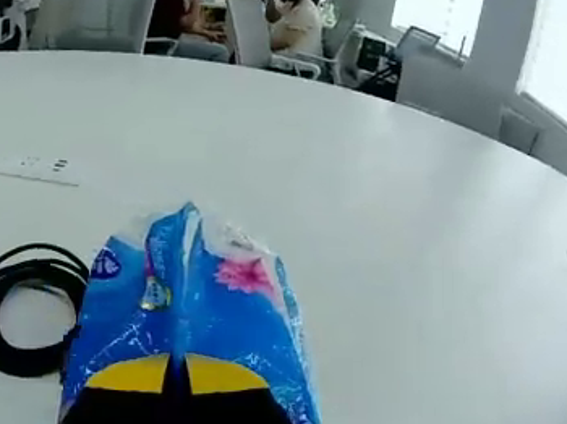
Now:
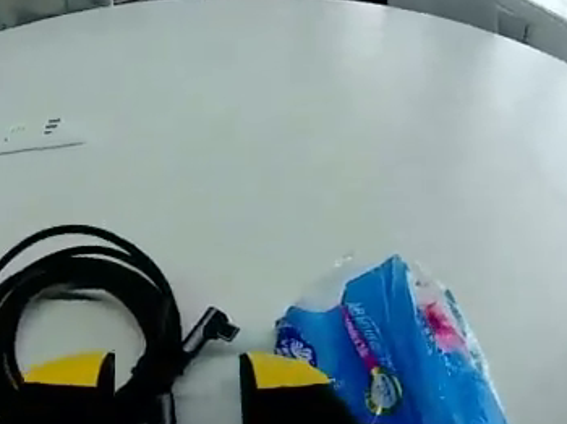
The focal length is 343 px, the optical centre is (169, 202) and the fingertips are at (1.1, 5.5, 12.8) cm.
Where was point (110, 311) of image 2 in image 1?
[63, 303]
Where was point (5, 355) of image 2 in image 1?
out of view
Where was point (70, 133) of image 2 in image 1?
[73, 175]
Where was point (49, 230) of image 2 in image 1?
[40, 244]
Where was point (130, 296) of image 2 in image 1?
[75, 297]
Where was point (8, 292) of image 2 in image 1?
[3, 275]
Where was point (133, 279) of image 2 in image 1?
[81, 287]
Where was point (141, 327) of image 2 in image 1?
[75, 316]
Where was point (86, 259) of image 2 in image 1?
[58, 269]
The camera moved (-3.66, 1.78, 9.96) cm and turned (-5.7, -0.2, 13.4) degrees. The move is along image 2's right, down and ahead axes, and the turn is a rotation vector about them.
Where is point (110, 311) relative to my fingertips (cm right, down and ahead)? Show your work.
Match in image 1: (63, 303)
Lens distortion: too large to triangulate
Depth ≈ 16.8 cm
Right of the camera ≈ -3.0 cm
Down from the camera ≈ 5.6 cm
Offset = (right, down, depth) - fingertips = (-3.0, 5.6, 16.8) - (1.1, 5.5, 12.8) = (-4.1, 0.1, 4.0) cm
Is that point where the fingertips would close? no
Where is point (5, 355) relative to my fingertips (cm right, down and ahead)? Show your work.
Match in image 1: out of view, so can't triangulate
Depth ≈ 14.4 cm
Right of the camera ≈ -8.2 cm
Down from the camera ≈ 7.6 cm
Offset = (right, down, depth) - fingertips = (-8.2, 7.6, 14.4) - (1.1, 5.5, 12.8) = (-9.3, 2.1, 1.6) cm
Is that point where the fingertips would close? no
